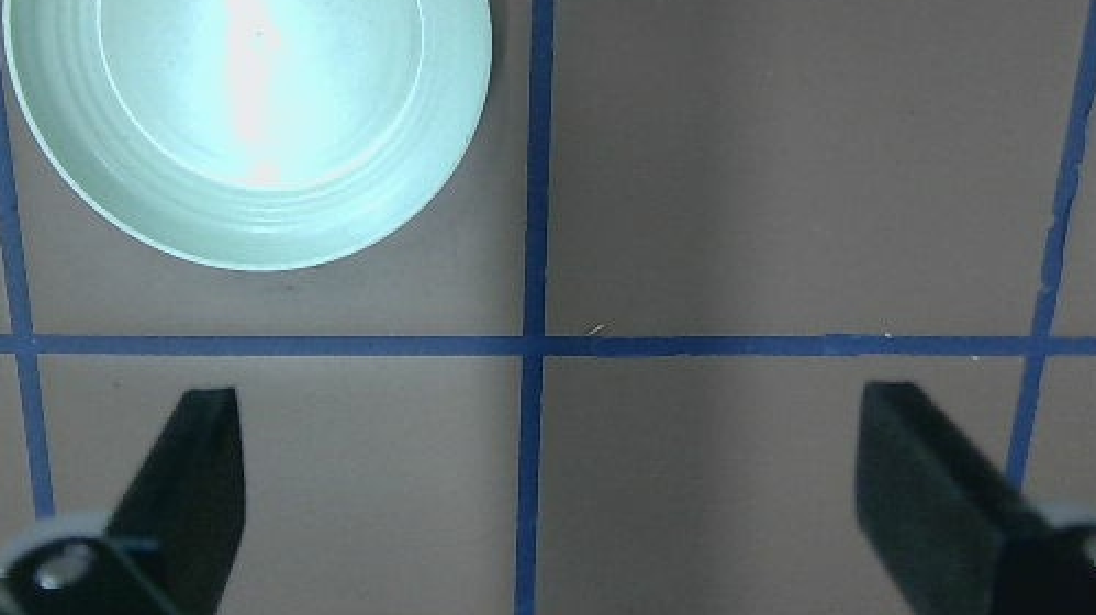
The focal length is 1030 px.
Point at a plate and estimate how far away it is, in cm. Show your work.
Position in the image: (249, 16)
Edges: (5, 27), (488, 27)
Size in pixels = 488 - 5 = 483 px
Real size: about 19.6 cm
Distance = focal length * real size / size in pixels = 1030 * 19.6 / 483 = 41.8 cm
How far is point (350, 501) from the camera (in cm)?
51.0
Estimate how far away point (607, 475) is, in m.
0.506
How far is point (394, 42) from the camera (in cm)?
43.6
